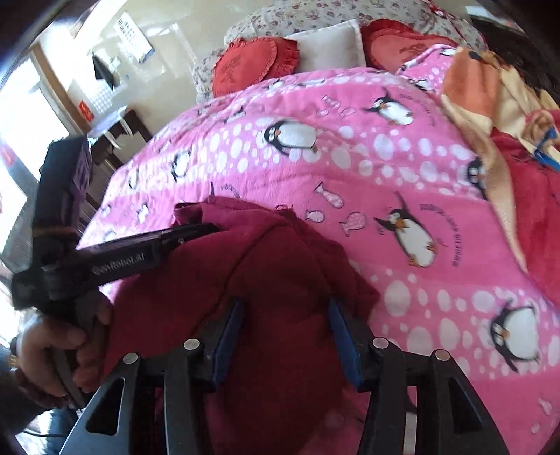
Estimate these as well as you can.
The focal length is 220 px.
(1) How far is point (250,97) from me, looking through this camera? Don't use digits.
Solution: eleven inches
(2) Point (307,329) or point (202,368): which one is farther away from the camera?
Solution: point (307,329)
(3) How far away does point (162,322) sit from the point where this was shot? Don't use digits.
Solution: four inches
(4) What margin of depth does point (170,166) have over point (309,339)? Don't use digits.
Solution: seven inches
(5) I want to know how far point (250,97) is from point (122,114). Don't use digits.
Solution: sixty-seven inches
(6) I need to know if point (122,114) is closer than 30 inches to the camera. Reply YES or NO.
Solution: NO
